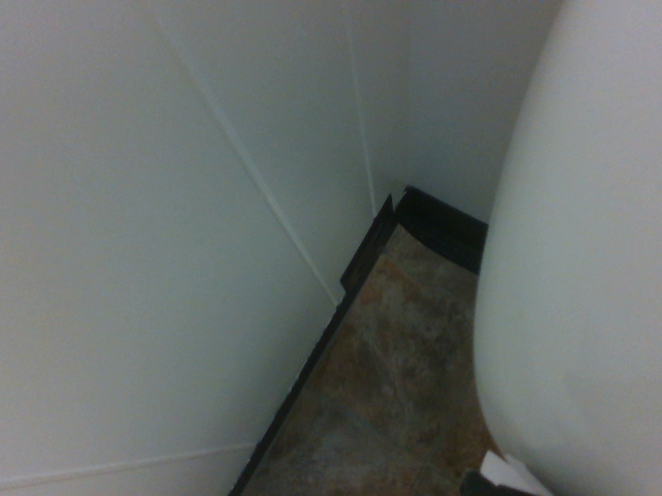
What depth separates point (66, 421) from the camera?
11.13 inches

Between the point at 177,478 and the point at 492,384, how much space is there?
1.314ft

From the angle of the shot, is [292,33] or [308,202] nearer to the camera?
[292,33]

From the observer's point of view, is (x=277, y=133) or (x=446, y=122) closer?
(x=277, y=133)

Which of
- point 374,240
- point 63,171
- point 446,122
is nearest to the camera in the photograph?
point 63,171

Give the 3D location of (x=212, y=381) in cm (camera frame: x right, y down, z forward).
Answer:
(-8.4, 9.9, 44.2)

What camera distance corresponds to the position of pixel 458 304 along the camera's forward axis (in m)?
0.79

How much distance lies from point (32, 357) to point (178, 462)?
0.26 meters

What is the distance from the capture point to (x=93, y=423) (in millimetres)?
308

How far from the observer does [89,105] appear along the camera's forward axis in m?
0.20

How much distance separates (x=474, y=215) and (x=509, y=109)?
0.796 feet

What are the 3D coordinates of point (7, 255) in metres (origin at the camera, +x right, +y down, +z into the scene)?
(-0.102, 0.004, 0.200)

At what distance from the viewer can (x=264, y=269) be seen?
0.42m

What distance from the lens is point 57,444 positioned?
286 millimetres

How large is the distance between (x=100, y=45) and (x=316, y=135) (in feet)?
0.66

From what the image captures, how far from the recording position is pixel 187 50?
22.9 cm

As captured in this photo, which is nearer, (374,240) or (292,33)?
(292,33)

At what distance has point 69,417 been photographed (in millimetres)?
284

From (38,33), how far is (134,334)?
16.5cm

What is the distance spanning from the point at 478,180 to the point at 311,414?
35.8 centimetres

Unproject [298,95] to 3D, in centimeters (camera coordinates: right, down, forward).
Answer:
(-1.8, -7.8, 33.2)

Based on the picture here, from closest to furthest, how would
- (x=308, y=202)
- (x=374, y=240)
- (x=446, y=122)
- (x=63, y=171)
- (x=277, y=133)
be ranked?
(x=63, y=171) < (x=277, y=133) < (x=308, y=202) < (x=446, y=122) < (x=374, y=240)

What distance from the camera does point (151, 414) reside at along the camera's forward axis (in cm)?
36.9
